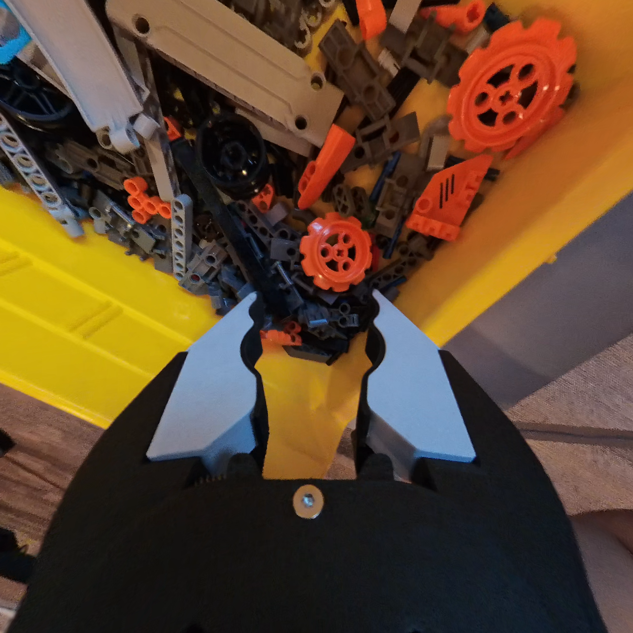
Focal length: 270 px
Operator: I want to know how far the surface at x=151, y=200 is from the camera.
a) 0.075 m
b) 0.040 m
c) 0.141 m
Robot: c
Operator: Please estimate how far the surface at x=552, y=215 lies from the surface at x=239, y=234.
a) 0.133 m
b) 0.067 m
Robot: a
Operator: What's the z-distance of the surface at x=3, y=619 from the camera?
a) 1.438 m
b) 2.322 m
c) 0.891 m
Robot: c
Operator: how far away is the surface at x=552, y=215 from the camera in this shot
a) 0.045 m
b) 0.095 m
c) 0.202 m
d) 0.429 m
Robot: b
